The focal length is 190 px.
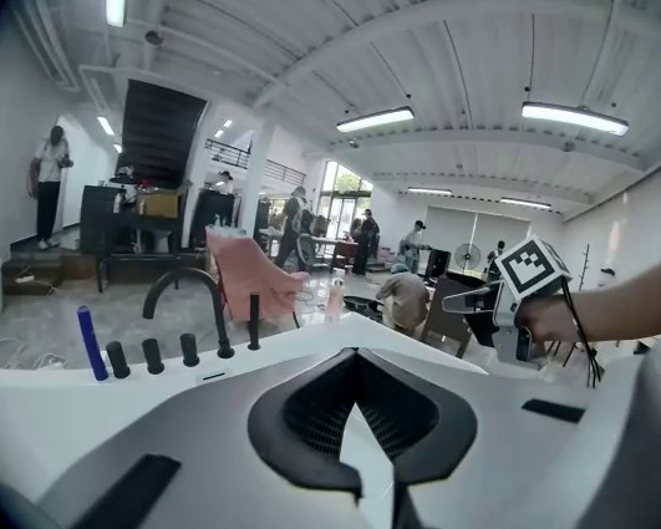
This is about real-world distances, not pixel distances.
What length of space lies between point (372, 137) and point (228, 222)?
2.943 metres

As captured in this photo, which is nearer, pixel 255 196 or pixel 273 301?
pixel 273 301

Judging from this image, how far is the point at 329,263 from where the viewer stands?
4.725m

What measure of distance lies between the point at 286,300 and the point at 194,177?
2780mm

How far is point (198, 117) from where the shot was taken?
238.1cm

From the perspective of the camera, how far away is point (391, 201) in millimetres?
5484

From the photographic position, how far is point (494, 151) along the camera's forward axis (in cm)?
214.0

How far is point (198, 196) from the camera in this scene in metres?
2.637

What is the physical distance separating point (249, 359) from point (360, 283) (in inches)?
138.17

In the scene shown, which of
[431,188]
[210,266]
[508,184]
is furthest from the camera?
[431,188]

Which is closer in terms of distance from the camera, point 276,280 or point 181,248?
point 276,280

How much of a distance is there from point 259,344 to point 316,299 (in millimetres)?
2107

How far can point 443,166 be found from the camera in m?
3.404

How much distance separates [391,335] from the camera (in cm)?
86.6

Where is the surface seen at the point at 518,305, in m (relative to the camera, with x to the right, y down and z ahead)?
(0.220, 0.053, 0.158)

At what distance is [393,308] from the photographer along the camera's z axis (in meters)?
1.949

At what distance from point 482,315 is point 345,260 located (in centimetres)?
470.4

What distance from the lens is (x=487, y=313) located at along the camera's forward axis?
0.699ft

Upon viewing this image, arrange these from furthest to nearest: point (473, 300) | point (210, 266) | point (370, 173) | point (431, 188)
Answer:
1. point (370, 173)
2. point (431, 188)
3. point (210, 266)
4. point (473, 300)

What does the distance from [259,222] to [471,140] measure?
145.28 inches

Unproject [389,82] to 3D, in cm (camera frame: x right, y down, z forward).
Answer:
(63.8, -217.8, 160.7)

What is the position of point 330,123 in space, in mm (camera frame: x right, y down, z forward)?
(-57, -2548, 2908)

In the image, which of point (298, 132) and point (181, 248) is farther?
point (298, 132)
